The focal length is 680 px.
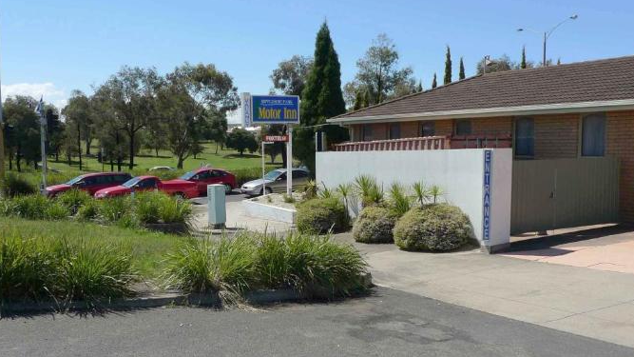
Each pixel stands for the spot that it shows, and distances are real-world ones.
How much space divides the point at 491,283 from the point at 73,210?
13.3m

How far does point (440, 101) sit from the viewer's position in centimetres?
2426

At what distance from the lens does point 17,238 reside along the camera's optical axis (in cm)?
854

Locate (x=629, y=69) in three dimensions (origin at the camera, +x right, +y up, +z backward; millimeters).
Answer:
(8889, 3072, -19851)

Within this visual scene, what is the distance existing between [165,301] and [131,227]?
8747 mm

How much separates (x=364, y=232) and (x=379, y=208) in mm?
777

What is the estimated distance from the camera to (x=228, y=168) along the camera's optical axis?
5996cm

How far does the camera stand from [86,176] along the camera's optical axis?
31552mm

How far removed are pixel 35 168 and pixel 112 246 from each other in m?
56.3

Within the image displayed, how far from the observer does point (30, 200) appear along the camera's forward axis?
1861 centimetres

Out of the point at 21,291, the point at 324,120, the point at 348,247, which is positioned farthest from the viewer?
the point at 324,120

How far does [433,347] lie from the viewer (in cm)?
692

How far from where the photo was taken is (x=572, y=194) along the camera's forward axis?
16354 mm

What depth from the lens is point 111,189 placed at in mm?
30000

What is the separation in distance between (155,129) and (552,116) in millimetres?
41764

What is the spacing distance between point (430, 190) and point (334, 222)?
3357mm

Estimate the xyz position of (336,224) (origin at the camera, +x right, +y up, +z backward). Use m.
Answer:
(0.53, -1.22, -18.06)

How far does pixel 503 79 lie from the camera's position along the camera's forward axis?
81.5 ft

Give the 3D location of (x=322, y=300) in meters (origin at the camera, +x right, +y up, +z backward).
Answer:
(0.08, -1.64, -9.06)

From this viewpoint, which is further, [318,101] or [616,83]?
[318,101]

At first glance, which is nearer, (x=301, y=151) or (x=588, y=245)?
(x=588, y=245)

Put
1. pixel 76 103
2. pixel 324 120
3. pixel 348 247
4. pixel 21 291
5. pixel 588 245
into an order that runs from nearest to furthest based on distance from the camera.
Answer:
1. pixel 21 291
2. pixel 348 247
3. pixel 588 245
4. pixel 324 120
5. pixel 76 103

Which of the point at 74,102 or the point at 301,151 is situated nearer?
the point at 301,151
